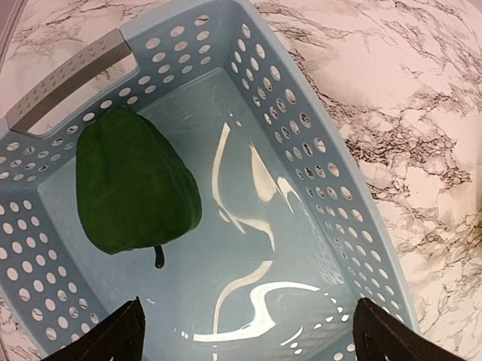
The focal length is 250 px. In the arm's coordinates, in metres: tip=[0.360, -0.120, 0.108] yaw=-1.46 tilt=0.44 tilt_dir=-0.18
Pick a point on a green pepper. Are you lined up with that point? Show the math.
Green pepper: at (139, 198)
Where the gripper would land: (231, 253)
Error right in the image ≈ -0.050 m
Error up in the image ≈ 0.048 m
Image right, in the arm's axes = (cos(yaw), sin(yaw)) = (cos(-1.46), sin(-1.46)) = (0.111, -0.994)
Image up, in the arm's axes = (-sin(yaw), cos(yaw)) = (0.994, 0.111)
Move = error right × image right + error up × image up = -0.050 × (0.111, -0.994) + 0.048 × (0.994, 0.111) = (0.042, 0.055) m
New position = tip + move = (0.360, -0.120) + (0.042, 0.055) = (0.402, -0.065) m
Length of the move = √(0.042² + 0.055²) = 0.069 m
Lined up (within 0.02 m)? 0.069 ≥ 0.02, so no
